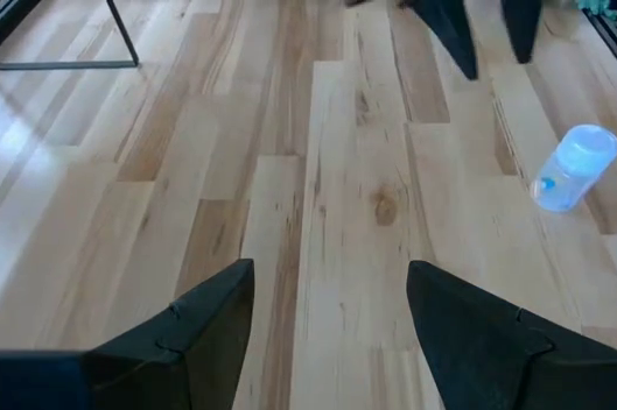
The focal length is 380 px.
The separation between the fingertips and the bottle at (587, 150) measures 22.5 centimetres.
